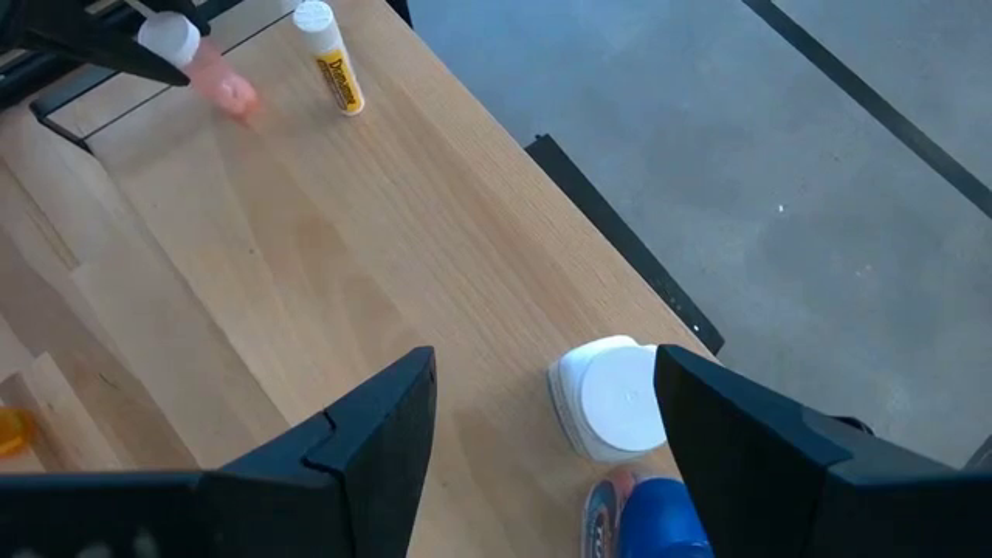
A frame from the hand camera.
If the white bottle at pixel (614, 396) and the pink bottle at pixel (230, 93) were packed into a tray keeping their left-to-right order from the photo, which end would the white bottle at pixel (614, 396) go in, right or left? right
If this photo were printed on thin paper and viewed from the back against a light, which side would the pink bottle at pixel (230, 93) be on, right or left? right
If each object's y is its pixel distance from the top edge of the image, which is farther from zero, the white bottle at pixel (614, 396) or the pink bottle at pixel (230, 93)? the white bottle
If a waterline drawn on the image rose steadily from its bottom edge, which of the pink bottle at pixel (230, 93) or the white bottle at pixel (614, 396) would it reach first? the white bottle
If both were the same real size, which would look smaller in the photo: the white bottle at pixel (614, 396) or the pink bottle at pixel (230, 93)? the pink bottle
